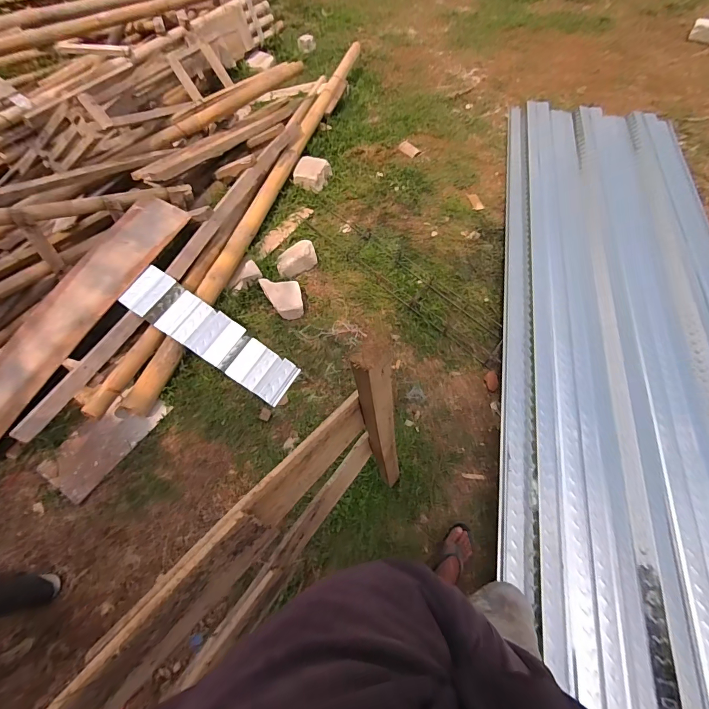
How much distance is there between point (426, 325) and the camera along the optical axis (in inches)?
65.59

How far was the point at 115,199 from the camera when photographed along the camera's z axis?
1.641m

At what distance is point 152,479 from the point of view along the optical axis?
136.0cm

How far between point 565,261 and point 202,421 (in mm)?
1738

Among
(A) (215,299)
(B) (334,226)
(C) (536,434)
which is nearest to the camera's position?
(C) (536,434)

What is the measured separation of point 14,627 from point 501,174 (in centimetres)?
280.8

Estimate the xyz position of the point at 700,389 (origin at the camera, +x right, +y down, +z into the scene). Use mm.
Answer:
(1266, 127, 1364)

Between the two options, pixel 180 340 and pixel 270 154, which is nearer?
pixel 180 340

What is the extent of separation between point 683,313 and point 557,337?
57.7 cm

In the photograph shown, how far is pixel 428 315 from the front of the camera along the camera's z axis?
1686 millimetres

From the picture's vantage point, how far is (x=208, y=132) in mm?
2188

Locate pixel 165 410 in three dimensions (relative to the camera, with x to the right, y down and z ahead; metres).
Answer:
(-0.747, 0.218, 1.488)

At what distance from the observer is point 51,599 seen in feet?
3.973

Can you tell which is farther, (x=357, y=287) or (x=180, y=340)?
(x=357, y=287)

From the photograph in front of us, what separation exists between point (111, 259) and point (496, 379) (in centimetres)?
167.3

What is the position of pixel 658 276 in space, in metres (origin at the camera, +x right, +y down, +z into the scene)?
(1.389, -0.359, 1.688)

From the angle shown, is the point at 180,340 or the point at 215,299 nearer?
the point at 180,340

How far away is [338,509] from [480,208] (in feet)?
5.456

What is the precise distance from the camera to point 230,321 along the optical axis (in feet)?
5.040

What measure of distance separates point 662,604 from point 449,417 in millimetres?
784

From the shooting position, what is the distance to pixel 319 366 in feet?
5.181

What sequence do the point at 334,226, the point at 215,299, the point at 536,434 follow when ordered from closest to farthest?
1. the point at 536,434
2. the point at 215,299
3. the point at 334,226

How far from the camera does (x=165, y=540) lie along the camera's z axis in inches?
49.82
